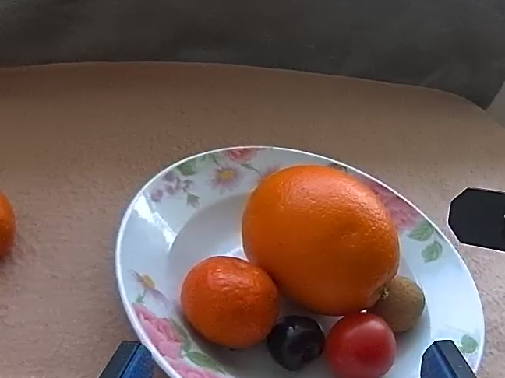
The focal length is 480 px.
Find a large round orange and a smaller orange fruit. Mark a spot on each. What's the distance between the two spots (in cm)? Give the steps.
Large round orange: pixel (316, 227), depth ≈ 19.6 cm
Smaller orange fruit: pixel (229, 301), depth ≈ 18.4 cm
Offset in the image plane ≈ 4.5 cm
Depth offset = 19.6 - 18.4 = 1.2 cm
Total distance = √(offset in the image plane² + depth offset²) = √(4.5² + 1.2²) = 4.7 cm
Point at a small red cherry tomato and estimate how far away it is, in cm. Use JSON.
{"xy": [359, 353], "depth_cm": 19.3}
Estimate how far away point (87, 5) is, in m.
0.276
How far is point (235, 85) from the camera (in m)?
0.365
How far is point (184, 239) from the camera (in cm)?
22.9
